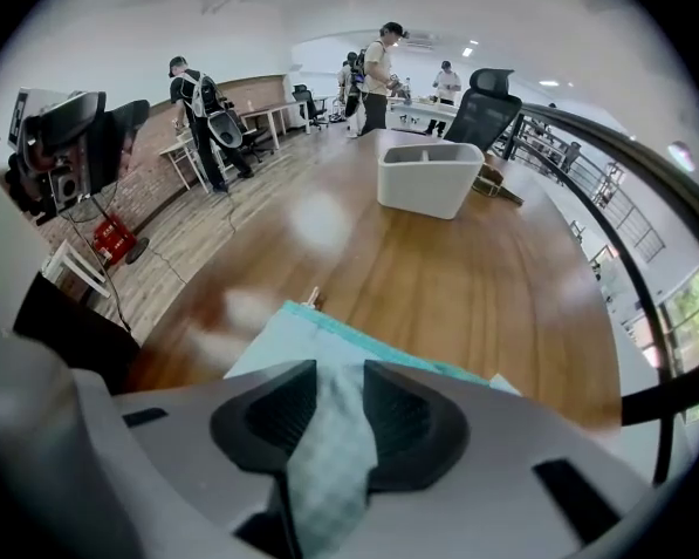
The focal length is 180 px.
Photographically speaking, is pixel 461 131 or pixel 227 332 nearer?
pixel 227 332

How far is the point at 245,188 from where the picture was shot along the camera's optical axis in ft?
5.905

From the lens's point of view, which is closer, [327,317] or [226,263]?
[327,317]

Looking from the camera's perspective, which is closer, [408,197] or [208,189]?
[408,197]

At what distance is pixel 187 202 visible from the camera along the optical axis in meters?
1.759

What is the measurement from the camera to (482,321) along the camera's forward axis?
143 millimetres

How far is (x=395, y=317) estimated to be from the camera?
14.9 cm

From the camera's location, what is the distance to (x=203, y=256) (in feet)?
3.970

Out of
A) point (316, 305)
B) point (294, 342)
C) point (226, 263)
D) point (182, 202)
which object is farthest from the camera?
point (182, 202)

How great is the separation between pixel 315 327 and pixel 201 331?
114 mm

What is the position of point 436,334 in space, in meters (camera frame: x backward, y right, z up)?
(-0.139, 0.073, -0.047)

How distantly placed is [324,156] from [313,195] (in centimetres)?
267.3

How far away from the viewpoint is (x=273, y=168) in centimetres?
209.1

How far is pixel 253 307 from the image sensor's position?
5.94 inches

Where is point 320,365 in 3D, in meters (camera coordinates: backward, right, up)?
(-0.128, -0.022, -0.067)

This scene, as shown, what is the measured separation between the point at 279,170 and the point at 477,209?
8.309 feet

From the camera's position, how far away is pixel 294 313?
0.144 metres

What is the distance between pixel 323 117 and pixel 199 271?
205.64 inches

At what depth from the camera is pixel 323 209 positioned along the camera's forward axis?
0.234 metres

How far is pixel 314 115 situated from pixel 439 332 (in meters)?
4.701

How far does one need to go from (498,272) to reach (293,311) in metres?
0.227

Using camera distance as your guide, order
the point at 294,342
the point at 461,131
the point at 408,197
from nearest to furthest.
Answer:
the point at 294,342 < the point at 408,197 < the point at 461,131

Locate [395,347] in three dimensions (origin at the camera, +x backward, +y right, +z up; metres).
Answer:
(-0.134, 0.037, -0.054)
